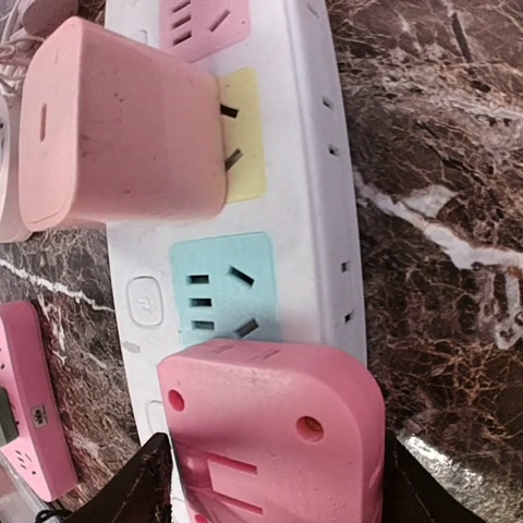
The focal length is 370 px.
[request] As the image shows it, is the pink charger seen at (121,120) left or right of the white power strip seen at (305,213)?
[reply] left
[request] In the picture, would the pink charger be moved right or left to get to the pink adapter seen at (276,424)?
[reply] right
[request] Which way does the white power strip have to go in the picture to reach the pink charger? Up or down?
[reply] up
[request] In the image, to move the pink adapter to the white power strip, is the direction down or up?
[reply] up
